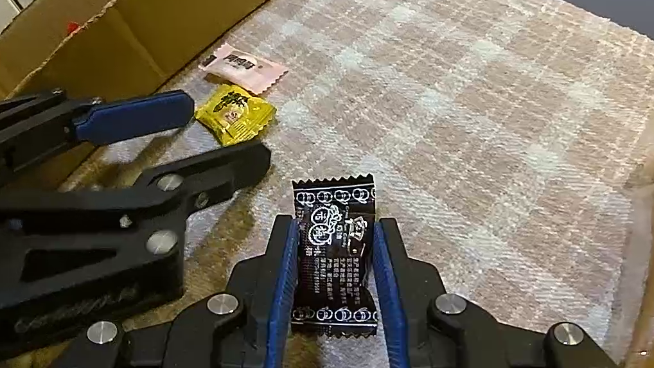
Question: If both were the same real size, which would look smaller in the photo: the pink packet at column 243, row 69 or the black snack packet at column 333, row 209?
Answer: The pink packet.

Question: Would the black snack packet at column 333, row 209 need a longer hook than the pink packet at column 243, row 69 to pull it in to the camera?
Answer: No.

